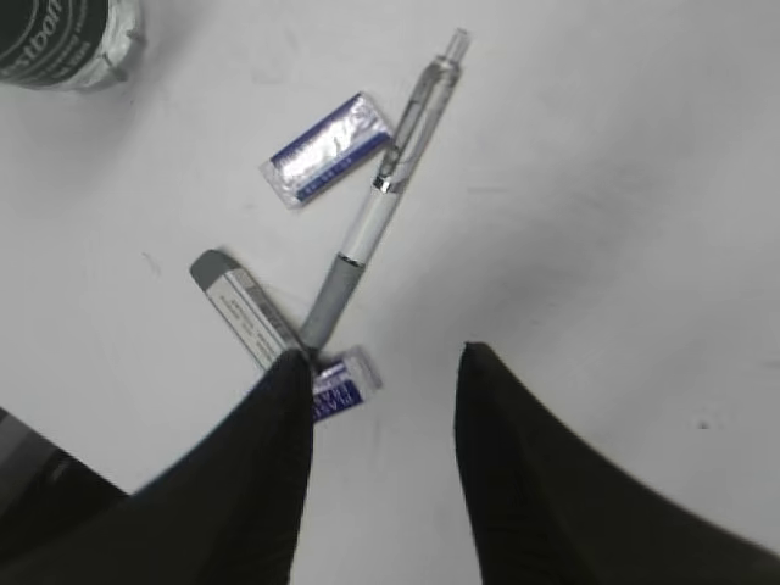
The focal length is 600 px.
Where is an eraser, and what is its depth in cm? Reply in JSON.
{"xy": [347, 388], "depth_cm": 23.7}
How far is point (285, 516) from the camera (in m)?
0.094
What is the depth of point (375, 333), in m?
0.238
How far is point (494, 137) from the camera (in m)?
0.220
